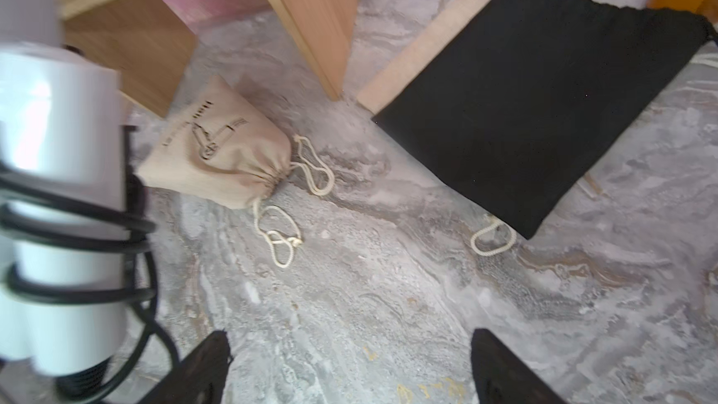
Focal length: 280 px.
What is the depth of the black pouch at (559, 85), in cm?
27.6
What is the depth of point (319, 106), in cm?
41.5
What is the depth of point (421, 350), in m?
0.259
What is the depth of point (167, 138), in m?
0.395
